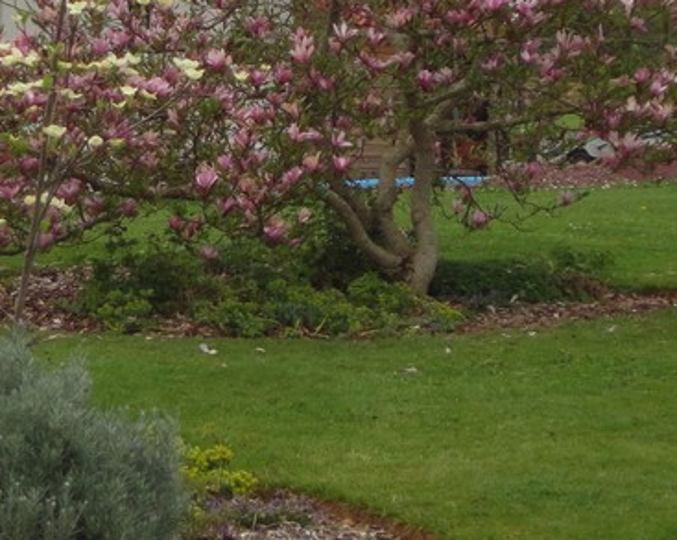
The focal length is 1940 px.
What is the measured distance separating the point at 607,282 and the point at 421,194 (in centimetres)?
174

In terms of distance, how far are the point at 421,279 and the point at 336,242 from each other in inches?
29.1

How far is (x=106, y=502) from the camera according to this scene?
5.88 meters

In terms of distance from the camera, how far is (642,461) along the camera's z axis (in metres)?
8.52

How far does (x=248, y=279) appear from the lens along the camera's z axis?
1264cm

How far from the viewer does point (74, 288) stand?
514 inches

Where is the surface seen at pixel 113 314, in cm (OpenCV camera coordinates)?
(-139, 27, 1198)

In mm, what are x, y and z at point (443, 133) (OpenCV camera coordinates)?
(715, -927, 13155)

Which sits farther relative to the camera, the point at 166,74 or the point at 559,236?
the point at 559,236

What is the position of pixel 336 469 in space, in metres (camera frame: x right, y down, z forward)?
(-0.01, 0.84, 8.26)

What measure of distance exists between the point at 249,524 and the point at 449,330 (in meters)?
4.82

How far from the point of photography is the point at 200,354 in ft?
36.3

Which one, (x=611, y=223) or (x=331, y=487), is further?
(x=611, y=223)

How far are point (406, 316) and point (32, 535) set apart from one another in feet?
22.1

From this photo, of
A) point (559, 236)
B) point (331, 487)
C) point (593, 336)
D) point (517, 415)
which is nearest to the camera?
point (331, 487)

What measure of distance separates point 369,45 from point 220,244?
238 centimetres

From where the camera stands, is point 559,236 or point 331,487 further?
point 559,236

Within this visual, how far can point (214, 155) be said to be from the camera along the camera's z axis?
38.1 feet

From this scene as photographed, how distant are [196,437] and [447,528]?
177 centimetres

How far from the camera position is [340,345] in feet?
37.7

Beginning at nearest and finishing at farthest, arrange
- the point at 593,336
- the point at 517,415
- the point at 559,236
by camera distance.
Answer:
the point at 517,415, the point at 593,336, the point at 559,236

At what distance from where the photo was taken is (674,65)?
11.9 metres

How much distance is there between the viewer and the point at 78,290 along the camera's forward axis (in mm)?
12867
